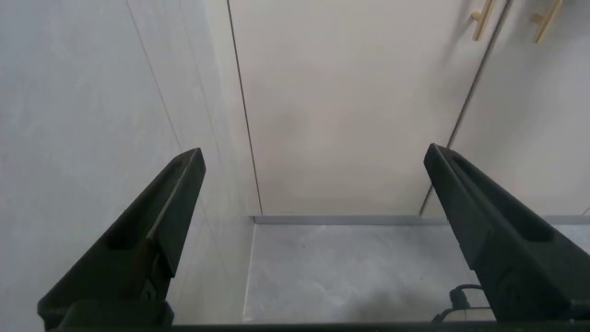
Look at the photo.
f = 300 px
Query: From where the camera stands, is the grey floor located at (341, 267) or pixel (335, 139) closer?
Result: Pixel (335, 139) is nearer.
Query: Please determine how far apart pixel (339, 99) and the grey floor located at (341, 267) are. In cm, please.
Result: Around 45.5 cm.
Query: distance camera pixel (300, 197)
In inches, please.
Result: I'd estimate 28.2 in.
